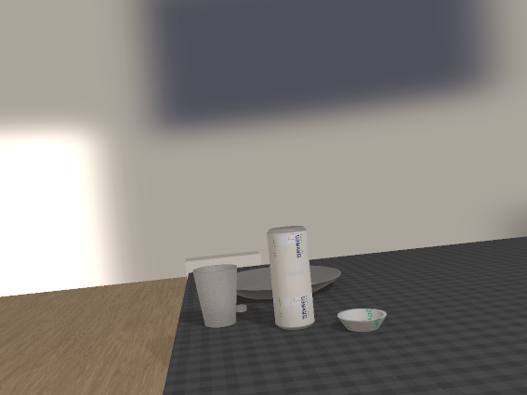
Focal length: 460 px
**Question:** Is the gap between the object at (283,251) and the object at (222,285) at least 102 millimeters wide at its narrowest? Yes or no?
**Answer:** No.

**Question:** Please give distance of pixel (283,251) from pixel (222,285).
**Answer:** About 105 millimeters.

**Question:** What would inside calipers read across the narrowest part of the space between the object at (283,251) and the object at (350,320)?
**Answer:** About 33 millimeters.

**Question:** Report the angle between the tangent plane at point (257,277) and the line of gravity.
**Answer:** About 60°.

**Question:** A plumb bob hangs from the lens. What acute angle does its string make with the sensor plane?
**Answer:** About 1°.

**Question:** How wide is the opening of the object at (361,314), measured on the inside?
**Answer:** About 54 millimeters.

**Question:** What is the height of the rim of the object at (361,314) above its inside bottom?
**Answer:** About 13 millimeters.

